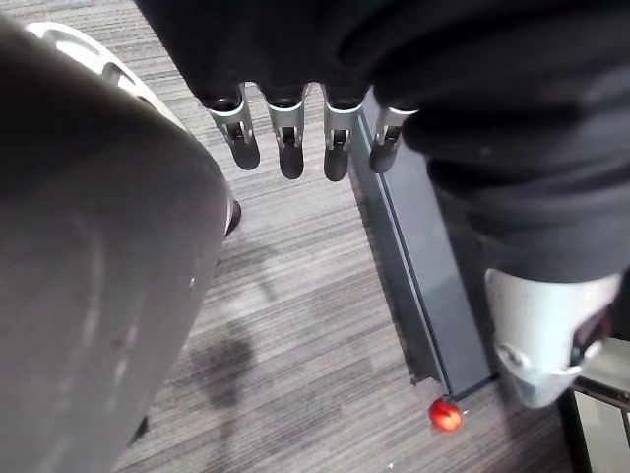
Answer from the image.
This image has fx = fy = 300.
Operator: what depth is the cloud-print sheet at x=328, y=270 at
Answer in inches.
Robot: This photo doesn't show any cloud-print sheet.
